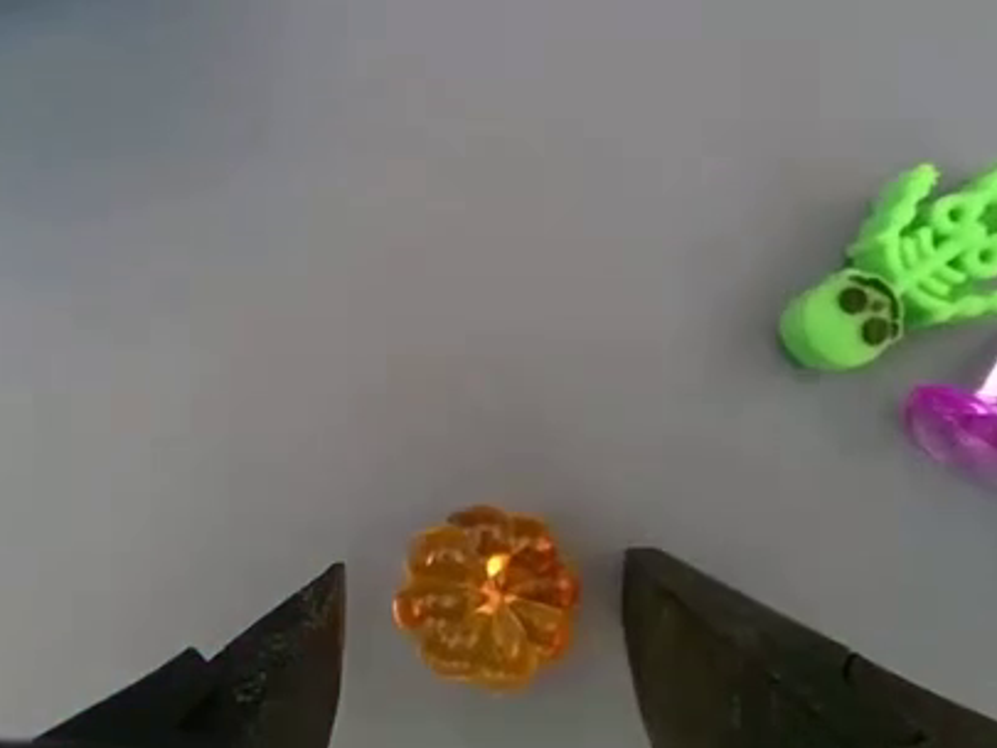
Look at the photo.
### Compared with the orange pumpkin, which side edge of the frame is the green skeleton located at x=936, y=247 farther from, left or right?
left

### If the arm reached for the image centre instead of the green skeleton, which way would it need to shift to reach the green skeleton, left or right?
right

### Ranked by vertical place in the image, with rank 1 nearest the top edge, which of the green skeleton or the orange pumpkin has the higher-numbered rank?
the orange pumpkin

